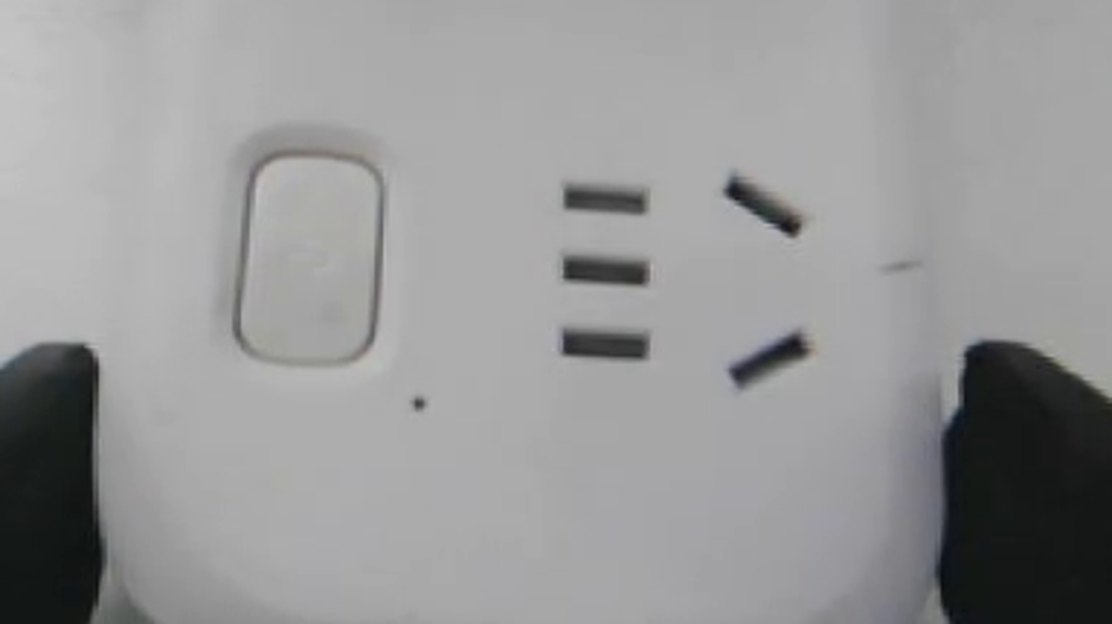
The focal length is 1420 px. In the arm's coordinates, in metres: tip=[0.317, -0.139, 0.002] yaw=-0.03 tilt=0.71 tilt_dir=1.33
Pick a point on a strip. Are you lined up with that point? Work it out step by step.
Strip: at (526, 483)
Spot straight below the gripper: (540, 505)
Offset right in the picture ≈ -0.003 m
Offset up in the picture ≈ 0.001 m
Picture right, in the arm's axes = (cos(yaw), sin(yaw)) = (cos(-0.03), sin(-0.03)) = (1.000, -0.030)
Picture up, in the arm's axes = (-sin(yaw), cos(yaw)) = (0.030, 1.000)
Move = offset right · picture right + offset up · picture up = -0.003 · (1.000, -0.030) + 0.001 · (0.030, 1.000) = (-0.003, 0.001) m
Target = tip + move = (0.317, -0.139) + (-0.003, 0.001) = (0.314, -0.138) m
Distance to move = √((-0.003)² + 0.001²) = 0.003 m
Lined up (within 0.02 m)? 0.003 < 0.02, so yes
